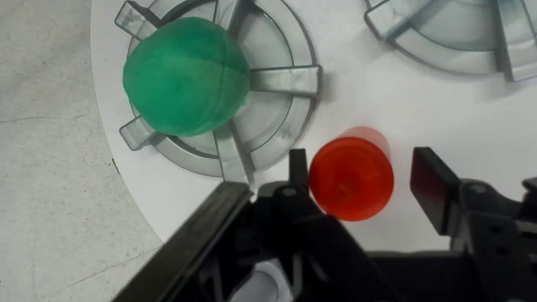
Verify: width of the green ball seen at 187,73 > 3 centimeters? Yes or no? yes
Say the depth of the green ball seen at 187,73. 6.8 inches
